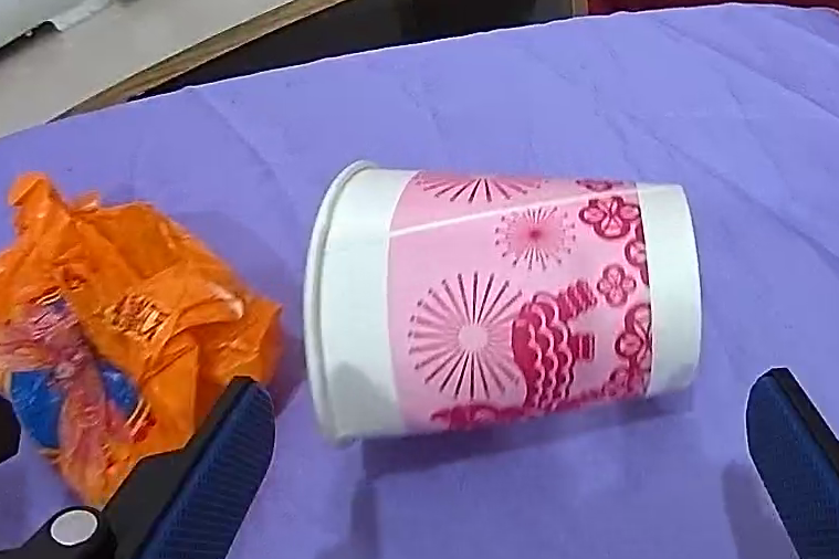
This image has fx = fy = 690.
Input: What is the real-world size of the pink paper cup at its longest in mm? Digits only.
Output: 85
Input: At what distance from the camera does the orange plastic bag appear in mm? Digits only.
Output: 172
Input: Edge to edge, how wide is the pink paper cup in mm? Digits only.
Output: 57
